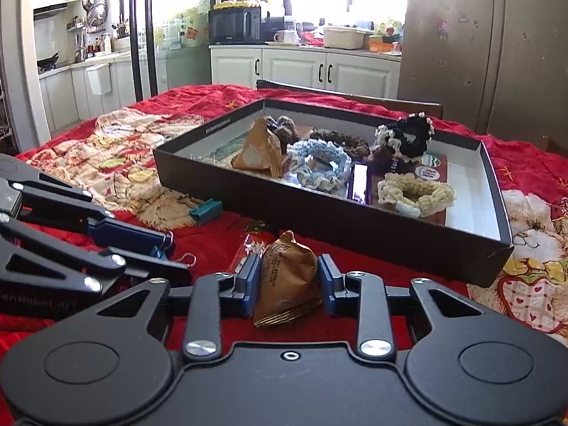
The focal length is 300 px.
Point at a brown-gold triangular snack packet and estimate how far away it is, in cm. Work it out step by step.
Pixel: (287, 280)
Edges: (284, 323), (297, 242)
Span in pixels = √((297 − 284)² + (323 − 242)²) = 82 px
Real span ≈ 3.9 cm
Depth = focal length × real span / span in pixels = 300 × 3.9 / 82 = 14.3 cm
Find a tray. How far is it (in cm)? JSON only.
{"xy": [331, 217], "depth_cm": 20.7}
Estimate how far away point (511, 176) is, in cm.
31.7
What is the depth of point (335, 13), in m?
1.90
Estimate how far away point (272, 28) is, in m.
1.87
